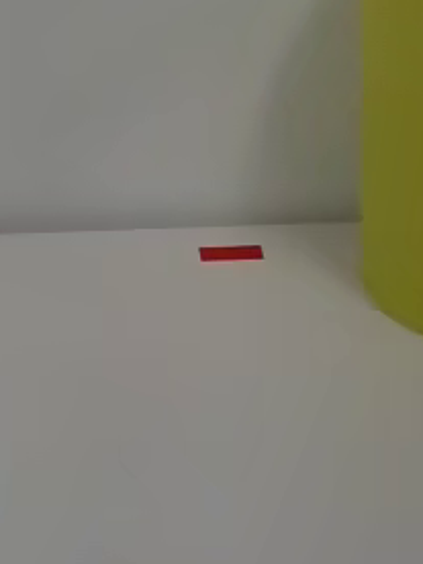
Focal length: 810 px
Give me the range from the camera to the spot at x=338, y=139.
Answer:
about 60.1cm
What's the z-distance of the spot at x=56, y=477 from the camera?
Answer:
about 39.7cm
Estimate, in the real 3D scene, the distance from the spot at x=264, y=295 to the spot at x=223, y=119.
Answer:
about 13.8cm
how far is the spot at x=381, y=199 from the spot at x=56, y=477 in real life
Answer:
about 24.5cm
Depth-wise, which is further back, the spot at x=291, y=522 or the spot at x=264, y=295?
Answer:
the spot at x=264, y=295
